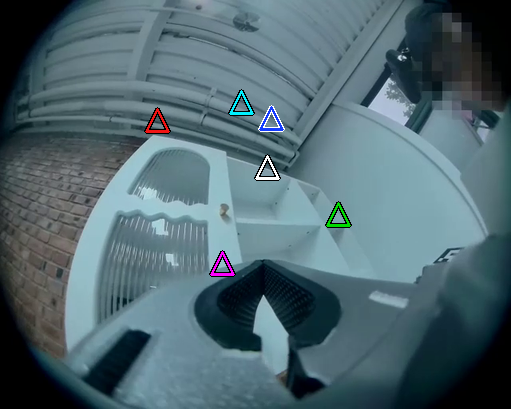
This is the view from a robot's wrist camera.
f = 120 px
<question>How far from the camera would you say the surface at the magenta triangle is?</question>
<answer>189 mm</answer>
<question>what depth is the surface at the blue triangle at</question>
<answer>1286 mm</answer>
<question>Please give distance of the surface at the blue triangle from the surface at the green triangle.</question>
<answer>1301 mm</answer>
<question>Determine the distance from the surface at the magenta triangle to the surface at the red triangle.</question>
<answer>1202 mm</answer>
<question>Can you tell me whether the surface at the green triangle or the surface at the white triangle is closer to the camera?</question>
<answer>The surface at the green triangle</answer>
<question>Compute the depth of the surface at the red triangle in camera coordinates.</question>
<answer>695 mm</answer>
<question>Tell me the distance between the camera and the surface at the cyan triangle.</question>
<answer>1079 mm</answer>
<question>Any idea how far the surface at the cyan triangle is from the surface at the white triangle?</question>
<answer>795 mm</answer>
